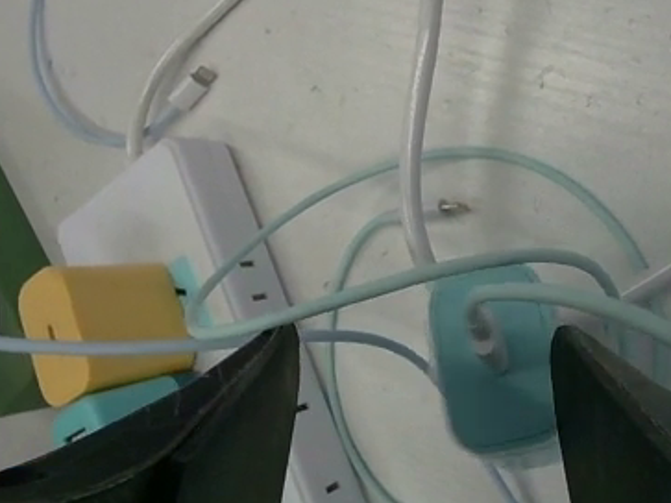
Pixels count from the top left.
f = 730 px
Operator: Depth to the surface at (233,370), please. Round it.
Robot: Depth: 0.12 m.
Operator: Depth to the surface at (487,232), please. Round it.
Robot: Depth: 0.23 m.
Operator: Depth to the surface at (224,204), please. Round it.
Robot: Depth: 0.27 m.
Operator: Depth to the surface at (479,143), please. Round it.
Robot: Depth: 0.23 m.
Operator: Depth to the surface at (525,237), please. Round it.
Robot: Depth: 0.22 m.
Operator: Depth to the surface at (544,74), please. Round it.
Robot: Depth: 0.21 m.
